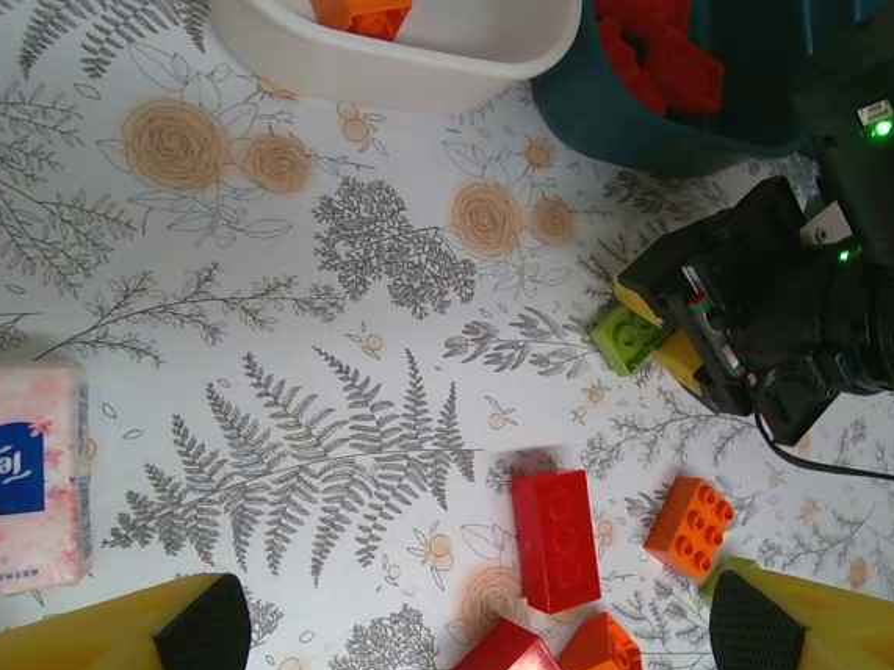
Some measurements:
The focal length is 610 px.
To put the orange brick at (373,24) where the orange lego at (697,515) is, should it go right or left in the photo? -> Right
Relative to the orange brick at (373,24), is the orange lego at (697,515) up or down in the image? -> Down
